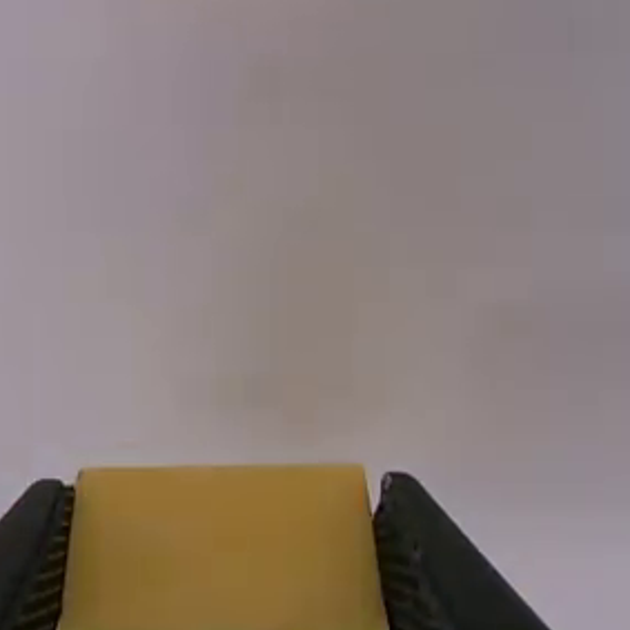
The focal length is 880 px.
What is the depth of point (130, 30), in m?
0.124
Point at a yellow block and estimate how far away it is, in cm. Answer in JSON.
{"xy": [223, 608], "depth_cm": 8.3}
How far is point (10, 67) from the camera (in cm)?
13.0
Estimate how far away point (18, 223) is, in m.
0.143
